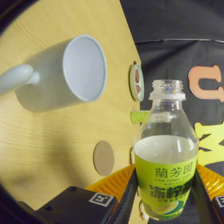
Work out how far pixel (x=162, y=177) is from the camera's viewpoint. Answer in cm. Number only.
8.8

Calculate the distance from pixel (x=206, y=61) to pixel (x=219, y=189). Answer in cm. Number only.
102.2

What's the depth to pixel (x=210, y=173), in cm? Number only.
8.1

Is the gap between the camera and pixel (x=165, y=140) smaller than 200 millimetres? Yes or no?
yes

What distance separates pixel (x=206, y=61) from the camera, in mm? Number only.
698

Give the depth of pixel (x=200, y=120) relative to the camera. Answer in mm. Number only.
657

